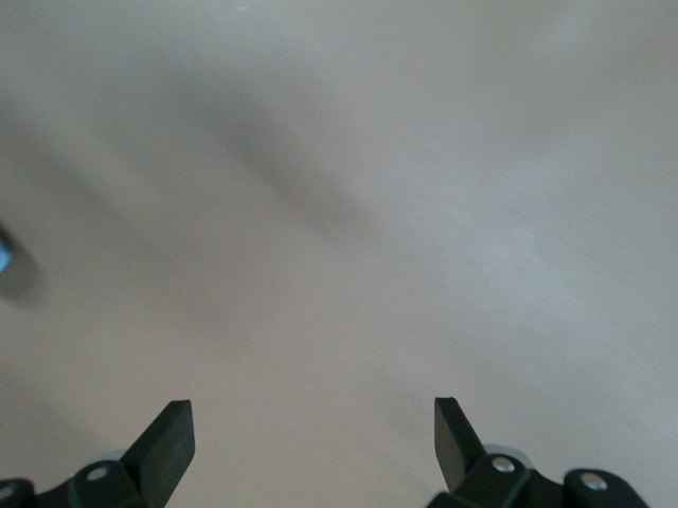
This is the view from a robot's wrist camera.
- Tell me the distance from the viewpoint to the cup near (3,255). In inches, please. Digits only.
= 14.7
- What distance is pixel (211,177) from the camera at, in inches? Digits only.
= 14.0
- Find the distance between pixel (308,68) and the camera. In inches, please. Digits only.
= 12.9
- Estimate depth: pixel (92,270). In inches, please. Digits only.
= 15.1
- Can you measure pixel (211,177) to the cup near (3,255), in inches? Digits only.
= 8.2
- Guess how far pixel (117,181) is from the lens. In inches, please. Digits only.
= 14.3
